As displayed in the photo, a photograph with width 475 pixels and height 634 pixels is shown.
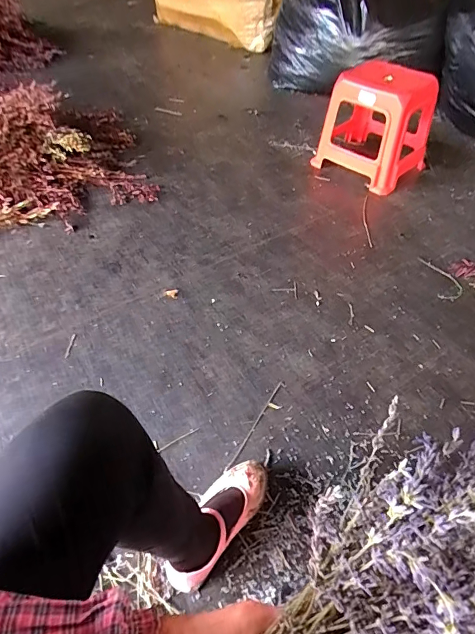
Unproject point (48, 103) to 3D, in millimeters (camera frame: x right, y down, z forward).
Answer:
(-778, -882, 1707)

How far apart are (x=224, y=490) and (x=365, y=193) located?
4.194ft

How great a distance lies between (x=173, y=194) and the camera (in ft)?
5.54

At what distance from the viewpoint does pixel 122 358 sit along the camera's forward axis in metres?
1.03

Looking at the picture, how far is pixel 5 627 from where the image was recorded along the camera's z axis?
0.29m

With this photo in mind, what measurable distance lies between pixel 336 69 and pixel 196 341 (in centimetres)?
174.6

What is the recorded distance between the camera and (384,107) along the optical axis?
1.42 m

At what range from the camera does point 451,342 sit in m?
1.05

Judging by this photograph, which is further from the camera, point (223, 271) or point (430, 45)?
point (430, 45)

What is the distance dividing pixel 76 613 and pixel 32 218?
1.45m

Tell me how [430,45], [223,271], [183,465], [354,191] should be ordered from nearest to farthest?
[183,465] < [223,271] < [354,191] < [430,45]

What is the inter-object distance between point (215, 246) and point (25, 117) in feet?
3.35

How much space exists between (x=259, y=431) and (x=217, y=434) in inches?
3.52

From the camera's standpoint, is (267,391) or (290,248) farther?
(290,248)

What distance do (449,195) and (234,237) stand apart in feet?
2.75

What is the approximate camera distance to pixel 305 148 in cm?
190.8

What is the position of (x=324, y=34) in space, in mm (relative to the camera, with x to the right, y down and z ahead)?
(428, -1393, 2039)

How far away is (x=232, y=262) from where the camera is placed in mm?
1308

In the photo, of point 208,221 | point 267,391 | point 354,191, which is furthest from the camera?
point 354,191

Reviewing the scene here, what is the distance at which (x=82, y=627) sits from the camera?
0.30 meters

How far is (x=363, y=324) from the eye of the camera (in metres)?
1.09

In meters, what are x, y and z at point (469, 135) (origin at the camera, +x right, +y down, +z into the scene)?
(1.019, -0.798, 1.814)
